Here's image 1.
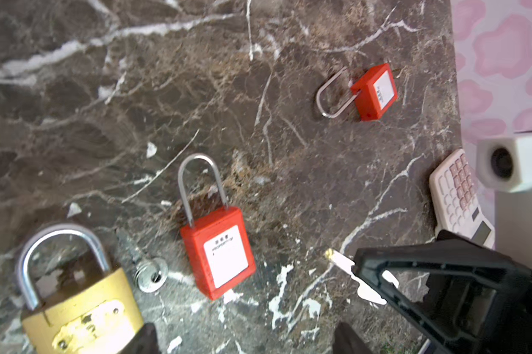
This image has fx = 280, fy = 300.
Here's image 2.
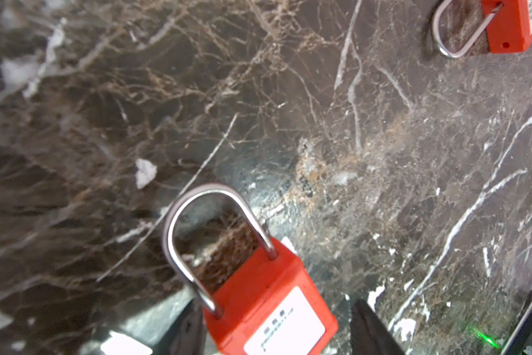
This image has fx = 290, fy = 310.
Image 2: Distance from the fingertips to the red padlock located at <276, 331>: 1.7cm.
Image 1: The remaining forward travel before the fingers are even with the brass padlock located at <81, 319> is 3.6cm.
